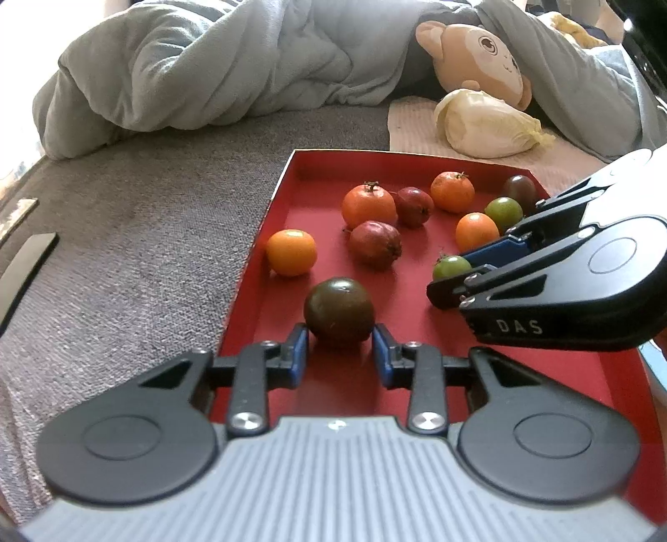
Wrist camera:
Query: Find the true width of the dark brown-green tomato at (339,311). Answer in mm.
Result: Roughly 34 millimetres
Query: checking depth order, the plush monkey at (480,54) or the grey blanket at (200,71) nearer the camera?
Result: The grey blanket
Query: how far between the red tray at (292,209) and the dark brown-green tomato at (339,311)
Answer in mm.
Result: Roughly 136 millimetres
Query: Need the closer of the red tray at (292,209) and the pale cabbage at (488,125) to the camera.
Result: The red tray
